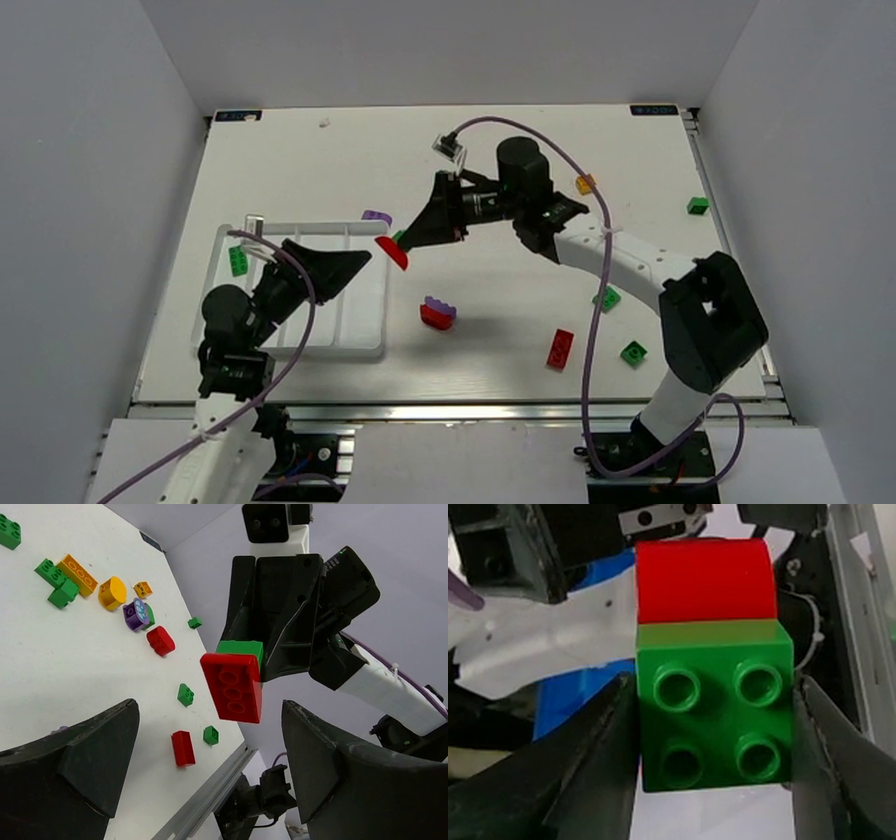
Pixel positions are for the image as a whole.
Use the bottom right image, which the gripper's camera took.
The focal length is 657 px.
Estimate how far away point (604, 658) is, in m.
0.53
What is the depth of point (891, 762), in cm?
9.4
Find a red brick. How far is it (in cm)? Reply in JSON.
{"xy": [701, 581], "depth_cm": 15.0}
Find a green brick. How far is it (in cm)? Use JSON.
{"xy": [714, 713], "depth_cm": 13.2}
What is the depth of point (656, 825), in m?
0.74
